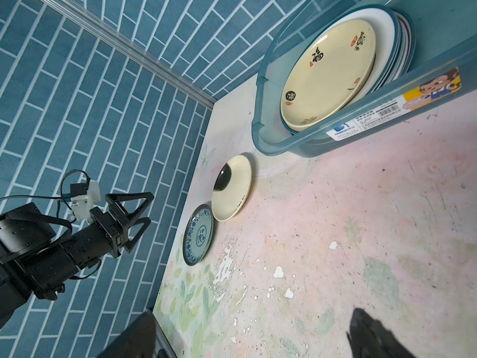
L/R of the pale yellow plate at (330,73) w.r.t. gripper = right
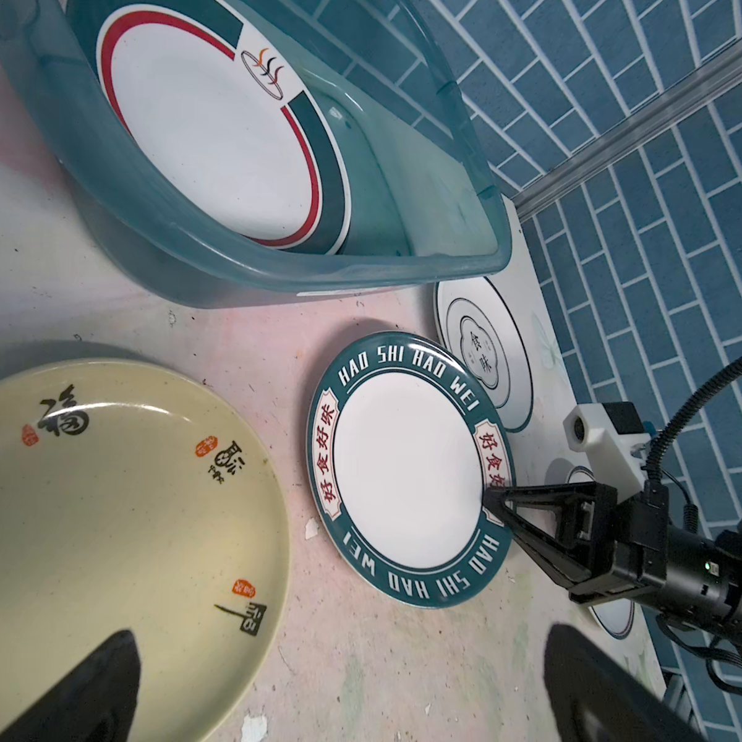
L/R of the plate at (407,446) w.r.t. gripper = right
